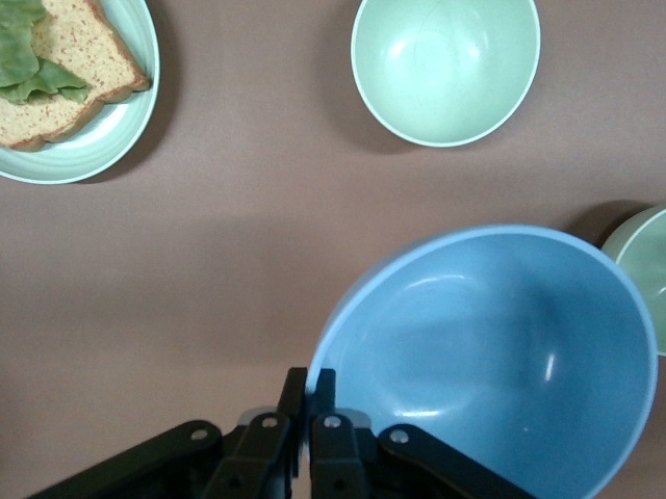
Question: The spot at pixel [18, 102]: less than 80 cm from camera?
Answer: Yes.

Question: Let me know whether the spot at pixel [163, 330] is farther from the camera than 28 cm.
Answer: Yes.

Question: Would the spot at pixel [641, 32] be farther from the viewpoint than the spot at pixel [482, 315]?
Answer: Yes.

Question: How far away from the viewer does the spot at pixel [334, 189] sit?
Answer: Around 35.9 cm.

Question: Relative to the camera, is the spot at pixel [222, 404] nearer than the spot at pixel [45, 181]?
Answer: No.

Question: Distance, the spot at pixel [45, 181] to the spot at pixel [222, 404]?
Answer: Around 25.6 cm.

